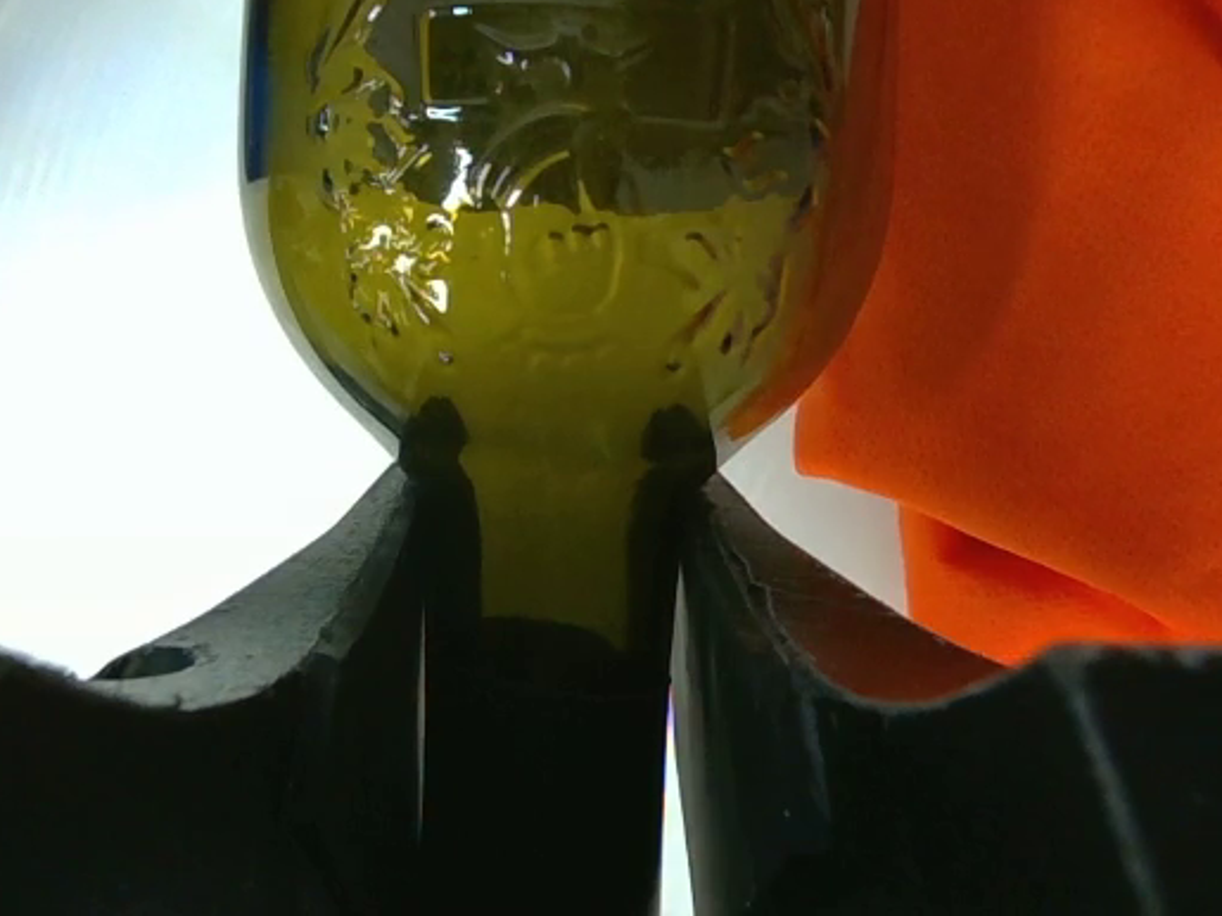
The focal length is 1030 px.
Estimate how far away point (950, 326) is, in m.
0.165
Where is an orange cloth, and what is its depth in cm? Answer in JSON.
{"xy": [1197, 392], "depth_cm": 14.4}
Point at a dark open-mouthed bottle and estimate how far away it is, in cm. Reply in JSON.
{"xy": [568, 193], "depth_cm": 9.0}
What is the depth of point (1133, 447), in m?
0.149
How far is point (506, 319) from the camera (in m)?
0.092
